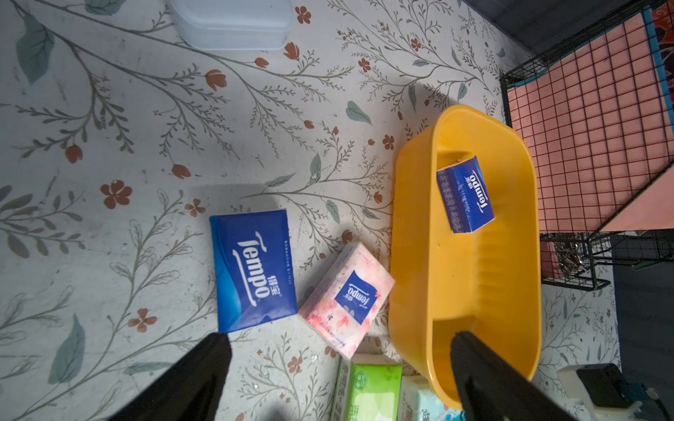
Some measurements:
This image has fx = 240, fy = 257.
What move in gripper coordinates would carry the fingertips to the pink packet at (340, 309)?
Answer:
0.003 m right, 0.062 m down and 0.071 m forward.
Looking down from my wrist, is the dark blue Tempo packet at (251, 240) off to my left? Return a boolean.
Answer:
True
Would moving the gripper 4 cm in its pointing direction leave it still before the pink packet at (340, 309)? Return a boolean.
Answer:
True
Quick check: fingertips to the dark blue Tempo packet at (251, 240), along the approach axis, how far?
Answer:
About 0.074 m.
